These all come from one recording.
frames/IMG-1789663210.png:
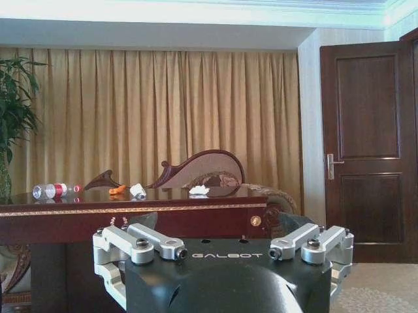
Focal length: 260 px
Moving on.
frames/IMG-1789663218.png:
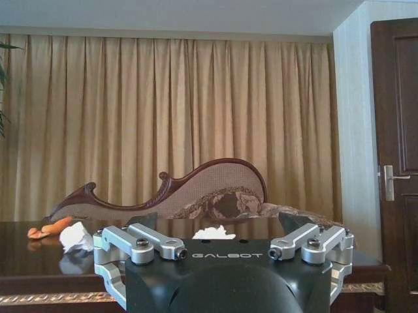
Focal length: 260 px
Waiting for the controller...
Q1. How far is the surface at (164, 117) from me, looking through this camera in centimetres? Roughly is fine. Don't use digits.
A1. two hundred fifty-two centimetres

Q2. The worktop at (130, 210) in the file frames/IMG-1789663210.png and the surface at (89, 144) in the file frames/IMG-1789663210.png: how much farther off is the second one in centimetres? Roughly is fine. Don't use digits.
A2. two hundred five centimetres

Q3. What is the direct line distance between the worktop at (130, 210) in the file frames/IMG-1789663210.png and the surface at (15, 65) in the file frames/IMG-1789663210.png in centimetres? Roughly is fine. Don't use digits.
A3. two hundred forty-one centimetres

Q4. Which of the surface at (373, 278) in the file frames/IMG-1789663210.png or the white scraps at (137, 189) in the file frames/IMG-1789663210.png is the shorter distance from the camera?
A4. the white scraps at (137, 189) in the file frames/IMG-1789663210.png

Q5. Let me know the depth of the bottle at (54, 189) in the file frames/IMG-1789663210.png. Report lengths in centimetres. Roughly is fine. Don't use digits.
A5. one hundred eight centimetres

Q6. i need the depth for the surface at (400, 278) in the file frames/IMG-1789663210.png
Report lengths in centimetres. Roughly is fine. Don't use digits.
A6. one hundred ninety-six centimetres

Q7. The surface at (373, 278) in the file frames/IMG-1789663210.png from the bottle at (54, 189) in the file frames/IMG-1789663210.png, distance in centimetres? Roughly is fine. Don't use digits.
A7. two hundred twenty-nine centimetres

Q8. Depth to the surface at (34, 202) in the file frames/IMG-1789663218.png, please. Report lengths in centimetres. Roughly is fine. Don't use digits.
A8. two hundred forty-two centimetres

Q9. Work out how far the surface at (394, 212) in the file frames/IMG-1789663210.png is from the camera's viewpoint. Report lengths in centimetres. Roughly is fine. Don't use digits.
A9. two hundred twenty-five centimetres

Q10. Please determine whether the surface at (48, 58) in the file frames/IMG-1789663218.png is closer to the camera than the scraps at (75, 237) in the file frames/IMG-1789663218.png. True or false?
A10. false

